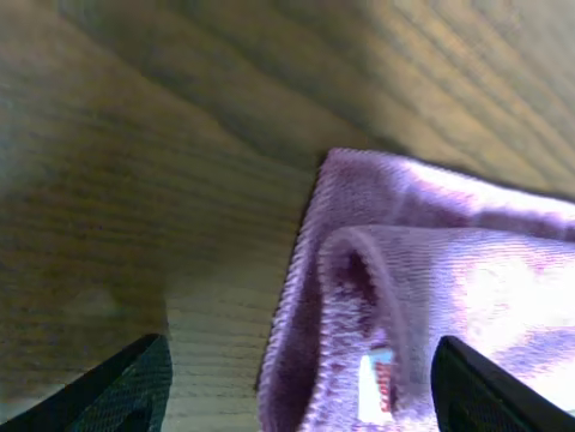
Q: Which one is more in the foreground, point (x=168, y=300) or point (x=126, y=358)?
A: Point (x=126, y=358) is closest.
Q: Which one is more in the foreground, point (x=88, y=53) or point (x=307, y=304)?
A: Point (x=88, y=53) is closest.
Q: Which one is more in the foreground, point (x=570, y=101) or point (x=433, y=47)?
A: Point (x=433, y=47) is closest.
Q: How far does the camera sit from point (x=468, y=40)?
A: I'd say 0.140 metres.
